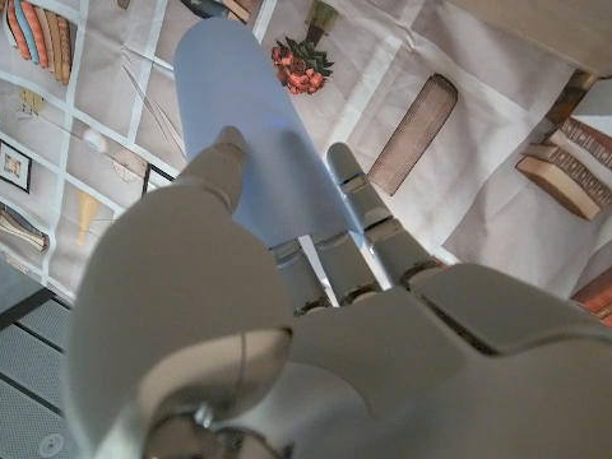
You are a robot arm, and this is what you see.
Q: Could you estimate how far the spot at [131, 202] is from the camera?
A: About 56.1 cm
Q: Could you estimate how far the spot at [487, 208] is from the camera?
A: About 47.2 cm
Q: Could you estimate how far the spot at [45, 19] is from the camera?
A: About 47.3 cm
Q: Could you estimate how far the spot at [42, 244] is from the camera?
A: About 64.4 cm
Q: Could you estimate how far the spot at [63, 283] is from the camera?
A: About 67.1 cm
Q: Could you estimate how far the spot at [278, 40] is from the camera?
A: About 43.6 cm
